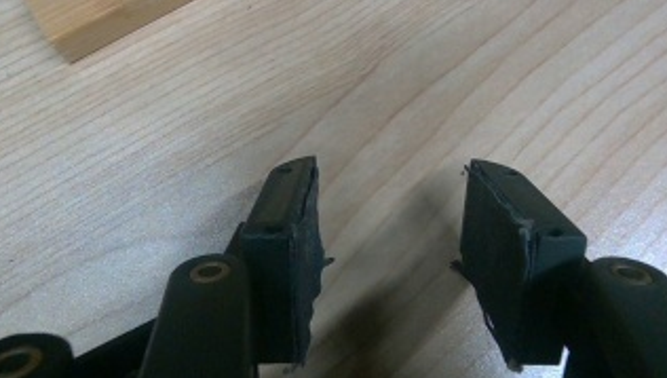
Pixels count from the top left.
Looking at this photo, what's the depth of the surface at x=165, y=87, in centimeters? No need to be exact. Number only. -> 13
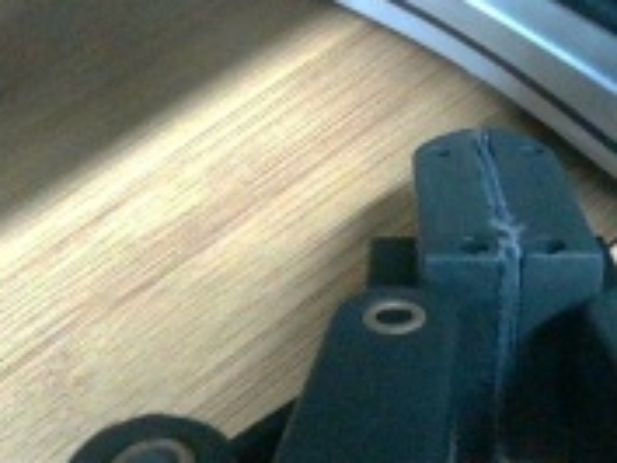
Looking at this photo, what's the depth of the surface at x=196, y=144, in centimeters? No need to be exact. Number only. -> 14
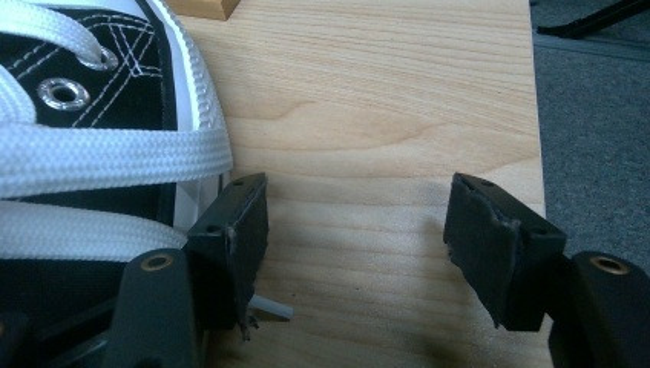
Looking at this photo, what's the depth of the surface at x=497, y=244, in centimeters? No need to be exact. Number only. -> 7
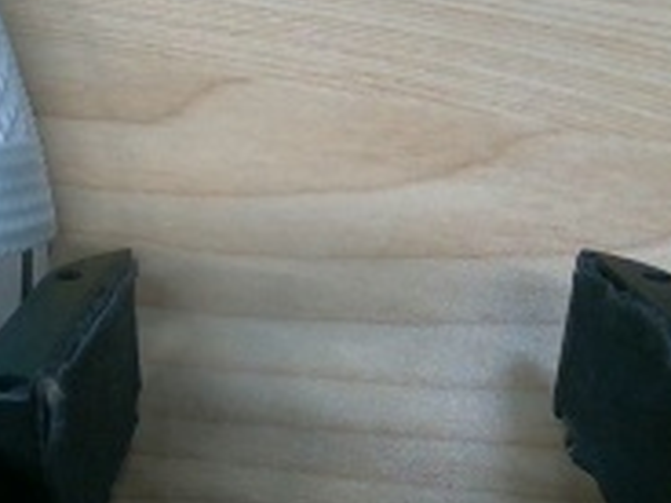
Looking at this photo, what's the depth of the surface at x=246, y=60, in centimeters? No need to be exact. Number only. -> 14
